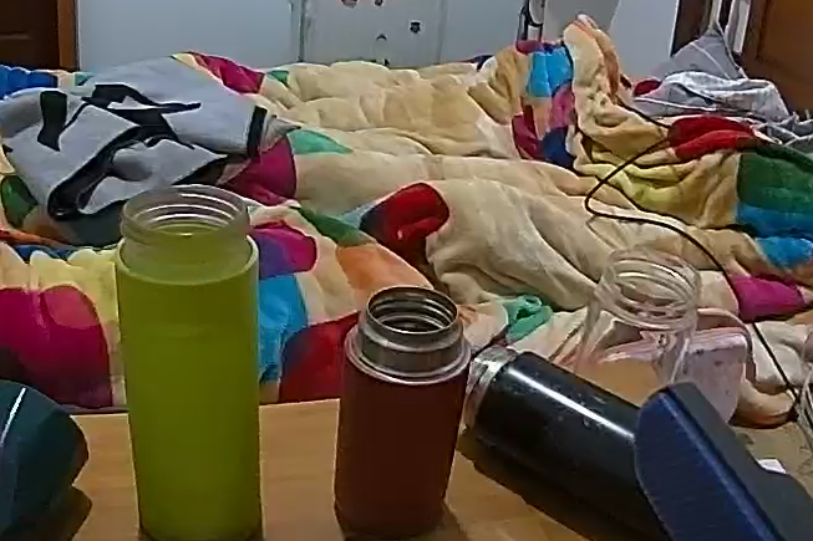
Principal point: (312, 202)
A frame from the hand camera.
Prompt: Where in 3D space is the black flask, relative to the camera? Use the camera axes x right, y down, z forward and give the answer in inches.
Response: (5.1, 5.6, 15.3)

